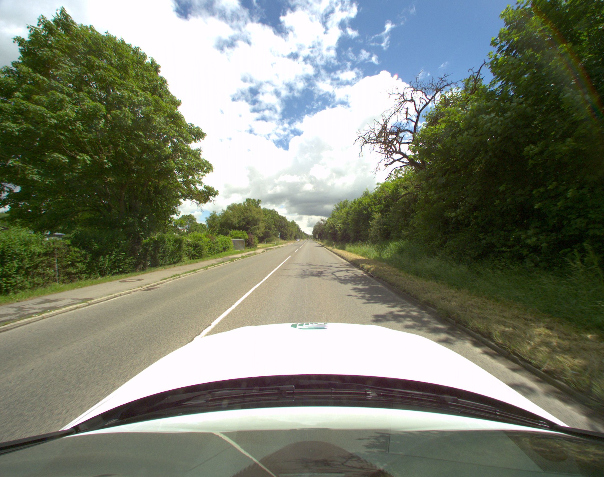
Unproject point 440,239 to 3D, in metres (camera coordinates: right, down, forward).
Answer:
(6.68, 0.12, 11.27)

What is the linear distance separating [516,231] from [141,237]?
17.3 meters

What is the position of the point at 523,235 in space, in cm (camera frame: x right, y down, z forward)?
(715, -7, 742)

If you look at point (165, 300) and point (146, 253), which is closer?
point (165, 300)

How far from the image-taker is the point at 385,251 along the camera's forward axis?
665 inches

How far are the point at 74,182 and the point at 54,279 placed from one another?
448cm

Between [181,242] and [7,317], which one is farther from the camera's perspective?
[181,242]

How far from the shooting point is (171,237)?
16044 mm

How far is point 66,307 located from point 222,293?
3.76 m

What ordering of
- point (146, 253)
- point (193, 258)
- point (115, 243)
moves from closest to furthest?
point (115, 243) → point (146, 253) → point (193, 258)

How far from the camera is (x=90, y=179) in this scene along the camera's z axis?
10956 millimetres

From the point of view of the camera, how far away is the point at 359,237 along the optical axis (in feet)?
104

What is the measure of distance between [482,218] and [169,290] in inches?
463

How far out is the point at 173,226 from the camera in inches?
1100

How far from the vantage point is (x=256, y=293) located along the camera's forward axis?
638 cm

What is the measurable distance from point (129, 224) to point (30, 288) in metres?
4.57

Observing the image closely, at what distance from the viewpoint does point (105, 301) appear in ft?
21.9

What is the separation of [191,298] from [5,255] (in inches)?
266

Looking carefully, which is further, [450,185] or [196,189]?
[196,189]

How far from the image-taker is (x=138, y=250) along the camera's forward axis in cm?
1283

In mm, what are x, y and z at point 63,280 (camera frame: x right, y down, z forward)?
(-10045, 1755, 9344)

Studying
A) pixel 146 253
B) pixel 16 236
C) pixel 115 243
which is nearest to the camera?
pixel 16 236

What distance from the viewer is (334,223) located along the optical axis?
42818mm
